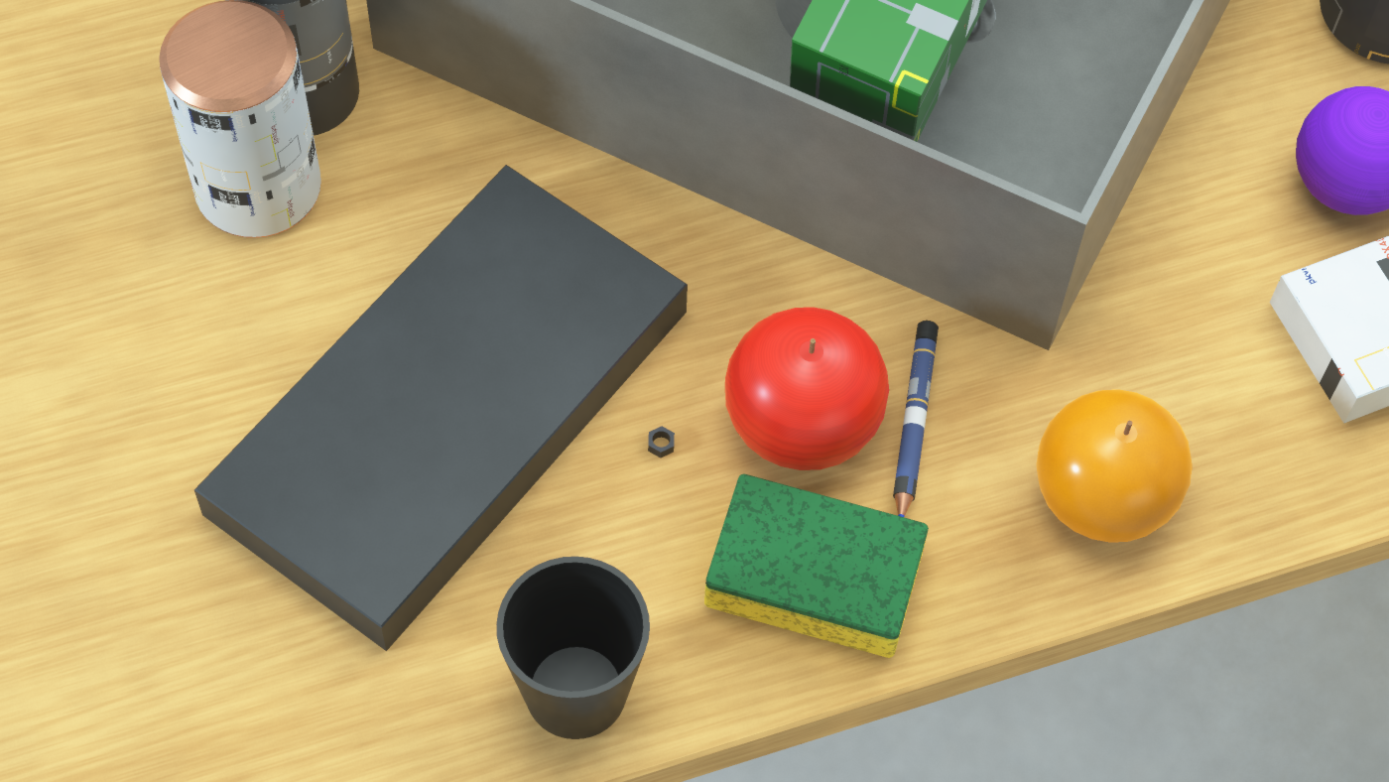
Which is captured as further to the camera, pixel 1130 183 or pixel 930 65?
pixel 1130 183

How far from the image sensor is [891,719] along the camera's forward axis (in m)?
1.91

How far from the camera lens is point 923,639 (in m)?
1.22

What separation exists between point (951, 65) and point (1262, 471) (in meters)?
0.26

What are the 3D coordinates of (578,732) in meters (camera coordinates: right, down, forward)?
(-0.054, 0.159, 1.180)

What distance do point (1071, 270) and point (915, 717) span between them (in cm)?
74.5

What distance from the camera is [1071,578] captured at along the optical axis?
1238mm

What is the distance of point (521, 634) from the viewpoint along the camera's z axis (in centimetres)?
116.8

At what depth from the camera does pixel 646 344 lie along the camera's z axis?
1.28 meters

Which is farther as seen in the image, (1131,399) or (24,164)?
(24,164)

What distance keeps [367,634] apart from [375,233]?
0.23 m

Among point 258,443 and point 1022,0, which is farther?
point 1022,0

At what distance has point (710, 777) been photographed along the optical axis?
6.180 feet

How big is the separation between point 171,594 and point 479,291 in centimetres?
21.3

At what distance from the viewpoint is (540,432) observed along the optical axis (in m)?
1.24

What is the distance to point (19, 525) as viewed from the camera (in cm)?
123.8

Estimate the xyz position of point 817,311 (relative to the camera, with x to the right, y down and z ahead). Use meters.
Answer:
(0.059, -0.039, 1.232)
